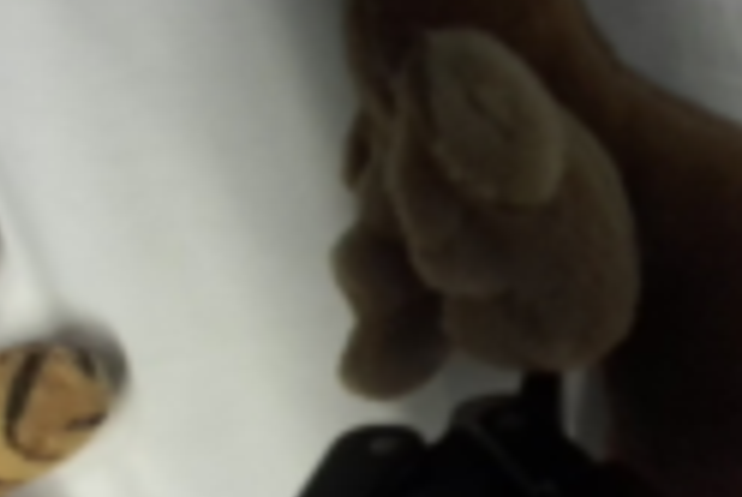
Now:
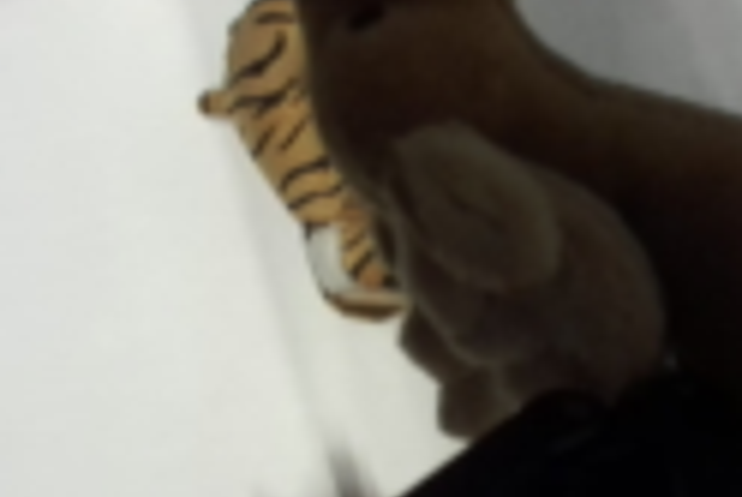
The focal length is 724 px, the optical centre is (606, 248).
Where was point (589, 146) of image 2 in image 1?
moved
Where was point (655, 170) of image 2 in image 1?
moved
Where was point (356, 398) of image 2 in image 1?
out of view
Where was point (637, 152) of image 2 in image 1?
moved
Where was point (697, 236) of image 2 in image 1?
moved
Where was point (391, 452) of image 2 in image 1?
out of view
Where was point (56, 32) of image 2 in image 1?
out of view
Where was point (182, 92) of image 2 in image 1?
out of view
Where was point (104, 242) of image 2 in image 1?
out of view
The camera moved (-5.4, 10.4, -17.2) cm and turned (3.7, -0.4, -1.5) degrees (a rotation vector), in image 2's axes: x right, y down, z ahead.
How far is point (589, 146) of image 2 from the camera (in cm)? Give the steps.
In image 1: it moved, so can't triangulate
Depth ≈ 12.3 cm
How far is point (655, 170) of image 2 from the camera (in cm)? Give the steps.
In image 1: it moved, so can't triangulate
Depth ≈ 12.1 cm
